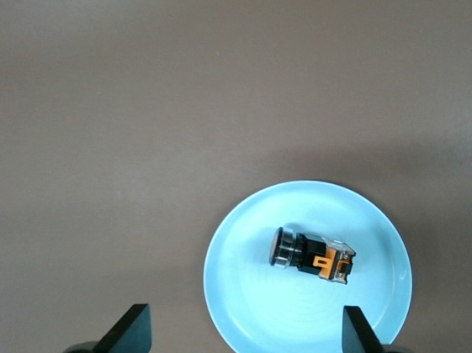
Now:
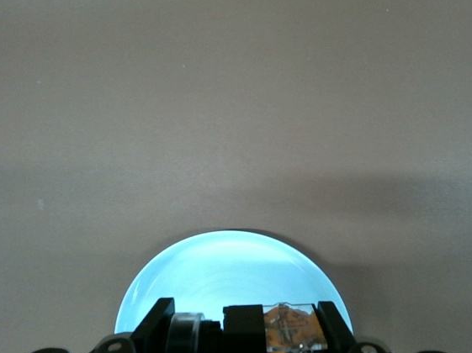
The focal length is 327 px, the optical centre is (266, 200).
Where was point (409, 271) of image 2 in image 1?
[444, 190]
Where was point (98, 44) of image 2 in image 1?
[141, 51]
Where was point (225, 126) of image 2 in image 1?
[262, 97]
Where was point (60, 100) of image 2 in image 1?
[119, 104]
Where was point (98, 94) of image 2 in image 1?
[149, 93]
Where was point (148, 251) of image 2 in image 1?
[216, 217]
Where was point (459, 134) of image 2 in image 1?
[468, 61]
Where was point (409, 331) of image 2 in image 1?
[453, 243]
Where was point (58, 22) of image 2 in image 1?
[105, 39]
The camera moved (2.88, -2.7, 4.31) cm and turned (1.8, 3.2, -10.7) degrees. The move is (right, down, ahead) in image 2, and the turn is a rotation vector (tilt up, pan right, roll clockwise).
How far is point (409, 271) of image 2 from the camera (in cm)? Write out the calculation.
Match in image 1: (444, 190)
Lens distortion: small
With the camera's turn undone = (444, 190) rotated by (-1.8, -3.2, 10.7) degrees = (419, 231)
Disparity in y = 231 - 271 = -40 px
Pixels from centre = 231 - 200 = 31 px
Depth = (focal length × move down - pixels from centre × move ahead) / disparity = (327 × (-2.7) - 31 × 4.31) / (-40) = (-882.9 - 133.61) / (-40) = -1016.51 / (-40) = 25.4 cm
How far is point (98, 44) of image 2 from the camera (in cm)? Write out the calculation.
Match in image 1: (141, 51)
Lens distortion: small
With the camera's turn undone = (141, 51) rotated by (-1.8, -3.2, 10.7) degrees = (151, 38)
Disparity in x = 151 - 98 = 53 px
Pixels from centre = 151 - 266 = -115 px
Depth = (focal length × move right - pixels from centre × move ahead) / disparity = (327 × 2.88 - (-115) × 4.31) / 53 = (941.76 - (-495.65)) / 53 = 1437.41 / 53 = 27.1 cm
